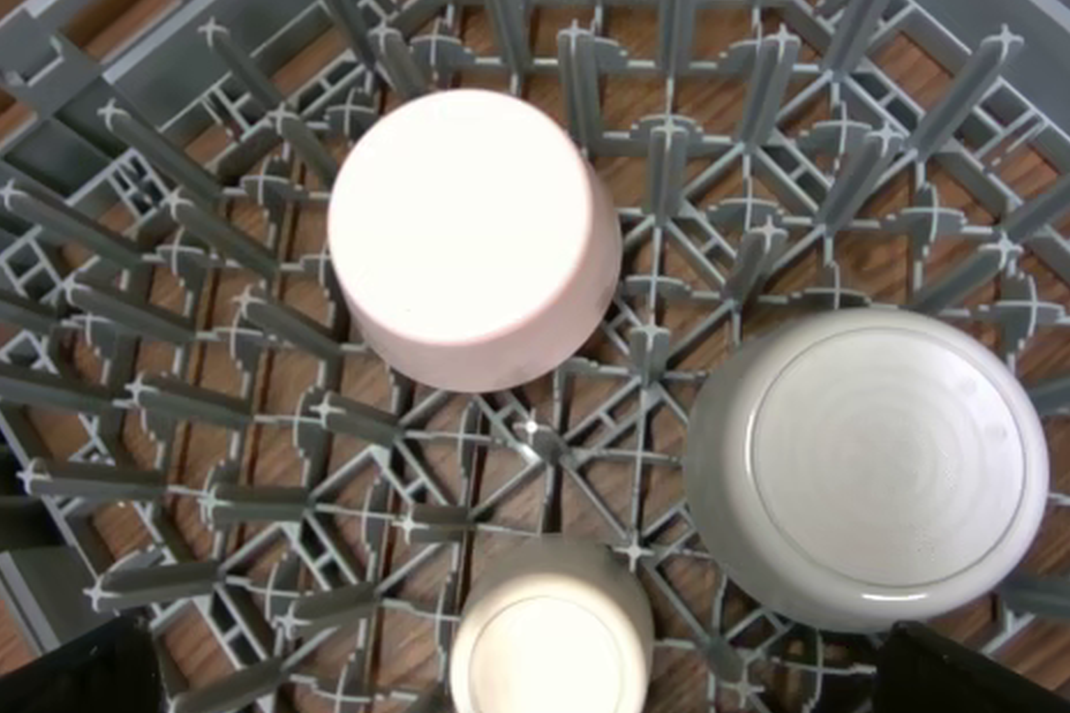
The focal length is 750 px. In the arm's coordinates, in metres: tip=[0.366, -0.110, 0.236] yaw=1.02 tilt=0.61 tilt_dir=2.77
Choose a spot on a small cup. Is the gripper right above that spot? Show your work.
Small cup: at (549, 670)
Spot straight below the gripper: (569, 577)
Error right in the picture: about -0.006 m
Error up in the picture: about -0.026 m
Picture right, in the arm's axes = (cos(yaw), sin(yaw)) = (cos(1.02), sin(1.02)) = (0.523, 0.852)
Picture up, in the arm's axes = (-sin(yaw), cos(yaw)) = (-0.852, 0.523)
Move = error right * picture right + error up * picture up = -0.006 * (0.523, 0.852) + (-0.026) * (-0.852, 0.523) = (0.019, -0.019) m
New position = tip + move = (0.366, -0.110) + (0.019, -0.019) = (0.385, -0.129) m
Distance to move = sqrt(0.019^2 + (-0.019)^2) = 0.027 m
Lined up (within 0.02 m)? 0.027 >= 0.02, so no
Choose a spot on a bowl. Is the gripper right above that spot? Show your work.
Bowl: at (471, 231)
Spot straight below the gripper: (569, 577)
Error right in the picture: about -0.036 m
Error up in the picture: about 0.118 m
Picture right, in the arm's axes = (cos(yaw), sin(yaw)) = (cos(1.02), sin(1.02)) = (0.523, 0.852)
Picture up, in the arm's axes = (-sin(yaw), cos(yaw)) = (-0.852, 0.523)
Move = error right * picture right + error up * picture up = -0.036 * (0.523, 0.852) + 0.118 * (-0.852, 0.523) = (-0.119, 0.031) m
New position = tip + move = (0.366, -0.110) + (-0.119, 0.031) = (0.247, -0.079) m
Distance to move = sqrt((-0.119)^2 + 0.031^2) = 0.123 m
Lined up (within 0.02 m)? 0.123 >= 0.02, so no
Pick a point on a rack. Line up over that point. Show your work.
Rack: at (17, 319)
Spot straight below the gripper: (569, 577)
Error right in the picture: about -0.267 m
Error up in the picture: about 0.107 m
Picture right, in the arm's axes = (cos(yaw), sin(yaw)) = (cos(1.02), sin(1.02)) = (0.523, 0.852)
Picture up, in the arm's axes = (-sin(yaw), cos(yaw)) = (-0.852, 0.523)
Move = error right * picture right + error up * picture up = -0.267 * (0.523, 0.852) + 0.107 * (-0.852, 0.523) = (-0.231, -0.172) m
New position = tip + move = (0.366, -0.110) + (-0.231, -0.172) = (0.135, -0.282) m
Distance to move = sqrt((-0.231)^2 + (-0.172)^2) = 0.288 m
Lined up already (within 0.02 m)? 0.288 >= 0.02, so no
